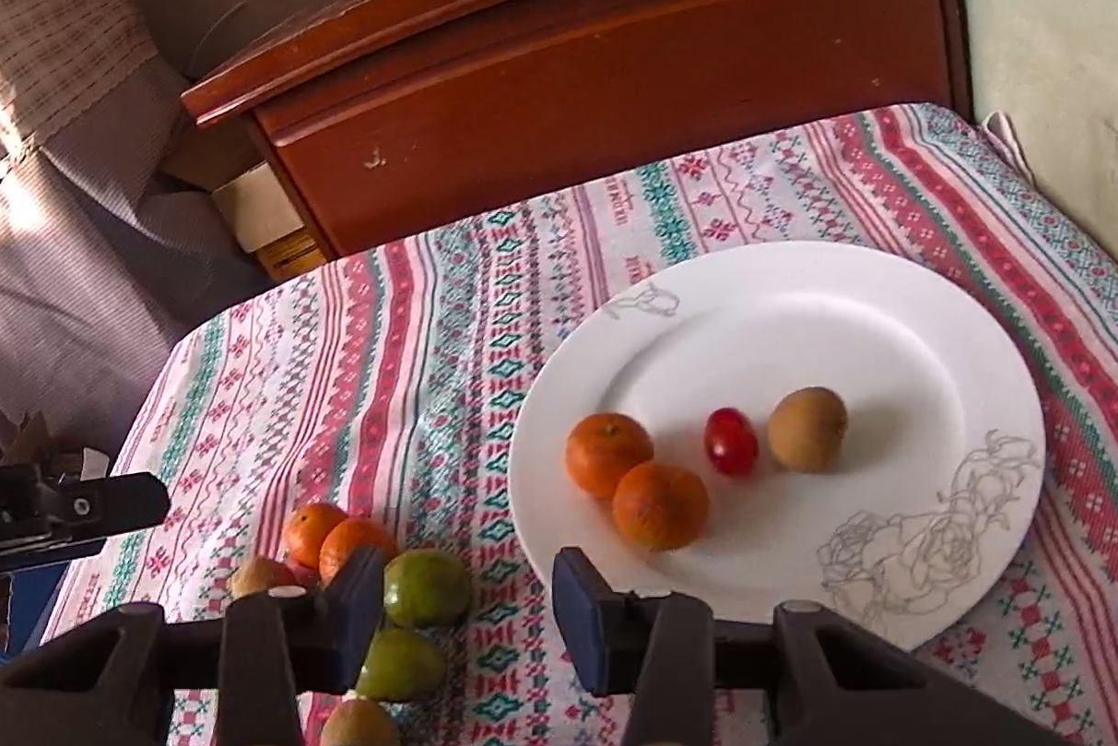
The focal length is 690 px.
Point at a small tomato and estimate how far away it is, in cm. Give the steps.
Pixel: (730, 441)
Edge pixels: (723, 407), (739, 478)
Apparent size = √((739 − 723)² + (478 − 407)²) = 73 px
True size ≈ 2.5 cm
Distance = focal length × true size / apparent size = 690 × 2.5 / 73 = 23.6 cm
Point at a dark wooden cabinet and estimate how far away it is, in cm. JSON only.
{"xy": [610, 56], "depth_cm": 34.3}
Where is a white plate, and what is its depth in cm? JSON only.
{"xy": [885, 371], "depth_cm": 22.8}
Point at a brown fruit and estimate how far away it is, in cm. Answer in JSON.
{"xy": [805, 428], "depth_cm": 20.9}
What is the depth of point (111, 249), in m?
0.548
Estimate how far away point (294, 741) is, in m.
0.061
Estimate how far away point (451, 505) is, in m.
0.281
